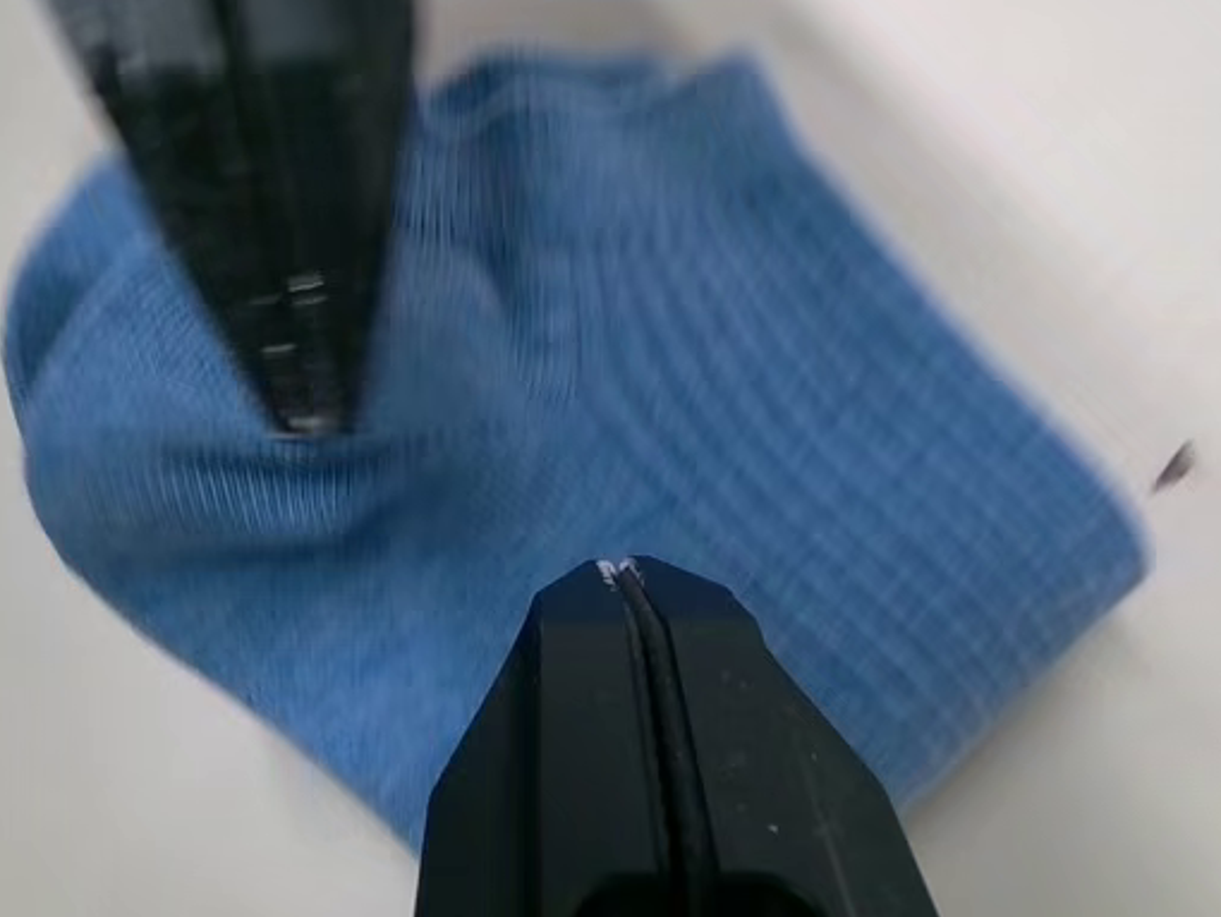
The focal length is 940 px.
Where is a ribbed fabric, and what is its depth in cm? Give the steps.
Position in the image: (690, 496)
Edge pixels: (248, 704), (842, 194)
Apparent size = sqrt((842 - 248)^2 + (704 - 194)^2) = 783 px
Real size: about 10.3 cm
Distance = focal length * real size / apparent size = 940 * 10.3 / 783 = 12.4 cm
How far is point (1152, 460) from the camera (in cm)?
12.0
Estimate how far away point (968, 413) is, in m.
0.116
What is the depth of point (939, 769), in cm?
10.2
